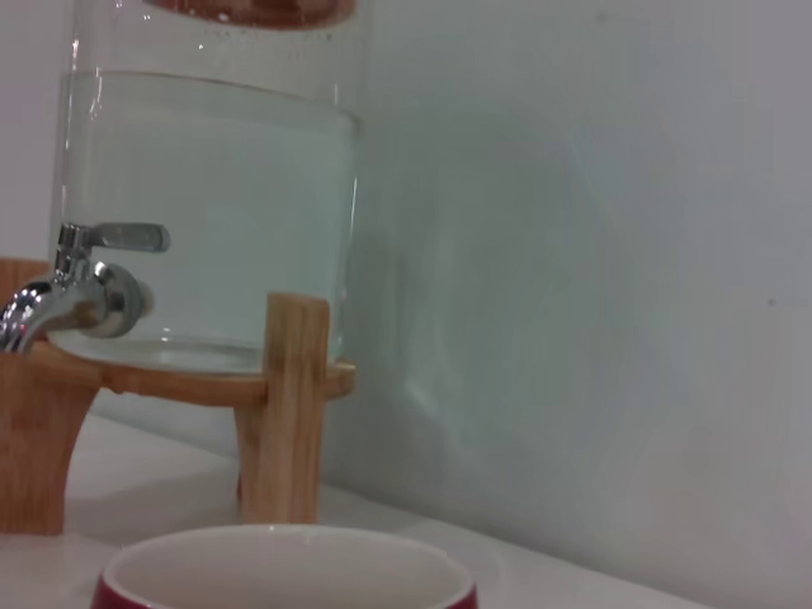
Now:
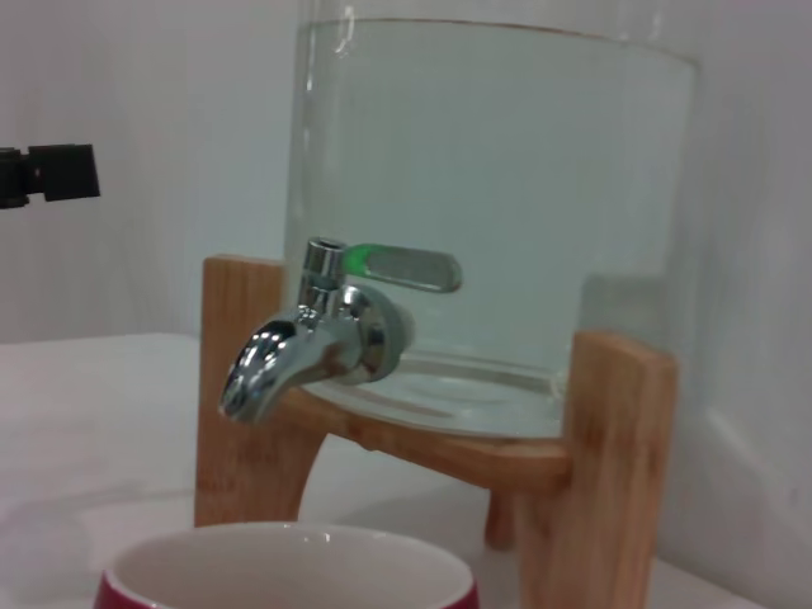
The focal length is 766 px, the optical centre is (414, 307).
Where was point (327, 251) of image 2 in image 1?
[76, 231]
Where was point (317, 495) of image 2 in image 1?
[91, 480]
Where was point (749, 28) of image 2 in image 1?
[417, 100]
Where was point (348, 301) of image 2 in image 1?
[97, 273]
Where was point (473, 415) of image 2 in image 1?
[199, 359]
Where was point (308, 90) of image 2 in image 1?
[68, 120]
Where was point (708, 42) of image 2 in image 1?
[393, 109]
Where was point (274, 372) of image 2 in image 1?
[32, 318]
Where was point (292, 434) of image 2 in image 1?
[59, 401]
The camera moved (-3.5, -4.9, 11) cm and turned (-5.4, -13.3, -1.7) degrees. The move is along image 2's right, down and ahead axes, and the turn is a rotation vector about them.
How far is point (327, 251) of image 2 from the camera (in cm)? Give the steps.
Same point in image 1: (76, 231)
Lens distortion: small
With the camera's turn undone = (76, 231) rotated by (5.4, 13.3, 1.7) degrees = (272, 158)
Parallax in y = 158 - 251 = -93 px
Pixels from centre = 158 - 307 = -149 px
Depth = (focal length * move down - pixels from centre * move ahead) / parallax = (766 * (-4.9) - (-149) * 11) / (-93) = (-3753.4 - (-1639)) / (-93) = -2114.4 / (-93) = 22.7 cm
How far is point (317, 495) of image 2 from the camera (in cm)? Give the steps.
Same point in image 1: (91, 480)
Lens distortion: small
With the camera's turn undone = (91, 480) rotated by (5.4, 13.3, 1.7) degrees = (285, 390)
Parallax in y = 390 - 495 = -105 px
Pixels from centre = 390 - 307 = 83 px
Depth = (focal length * move down - pixels from centre * move ahead) / parallax = (766 * (-4.9) - 83 * 11) / (-105) = (-3753.4 - 913) / (-105) = -4666.4 / (-105) = 44.4 cm
